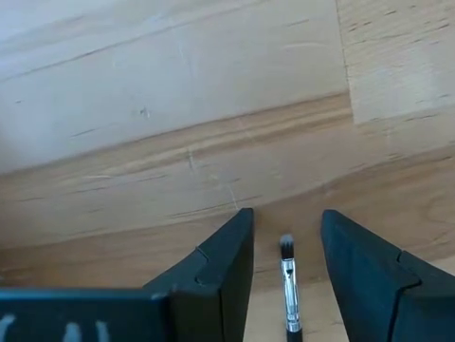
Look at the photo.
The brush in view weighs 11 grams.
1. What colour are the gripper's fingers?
Black or very dark grey
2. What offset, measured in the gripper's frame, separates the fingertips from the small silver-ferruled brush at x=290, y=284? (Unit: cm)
left by 0.1 centimetres; down by 1.8 centimetres; back by 0.8 centimetres
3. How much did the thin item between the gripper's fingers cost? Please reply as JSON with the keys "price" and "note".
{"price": null, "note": "The photo doesn't show what it cost, so I can't tell."}
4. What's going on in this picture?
A small brush with a dark tip and a shiny metal ferrule lies on a wood-grain surface between two dark gripper fingers.
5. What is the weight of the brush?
11 grams
